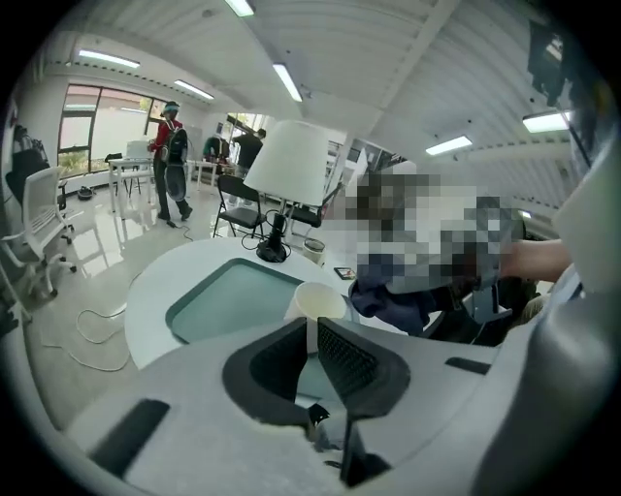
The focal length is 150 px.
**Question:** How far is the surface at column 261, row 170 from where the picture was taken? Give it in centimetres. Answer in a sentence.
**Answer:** In camera coordinates, the surface at column 261, row 170 has a depth of 28.5 centimetres.

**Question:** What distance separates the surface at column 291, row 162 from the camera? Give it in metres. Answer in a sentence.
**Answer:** The camera sees the surface at column 291, row 162 at a depth of 0.278 metres.

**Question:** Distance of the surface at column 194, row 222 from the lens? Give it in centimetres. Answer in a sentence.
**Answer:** From the lens, the surface at column 194, row 222 is about 177.8 centimetres away.

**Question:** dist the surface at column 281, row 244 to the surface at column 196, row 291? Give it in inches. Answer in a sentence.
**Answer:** A string stretched from the surface at column 281, row 244 to the surface at column 196, row 291 would measure 10.7 inches.

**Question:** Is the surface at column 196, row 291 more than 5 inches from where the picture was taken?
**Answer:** yep

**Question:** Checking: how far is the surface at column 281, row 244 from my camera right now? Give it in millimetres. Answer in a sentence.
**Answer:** The surface at column 281, row 244 has a depth from the camera of 454 millimetres.

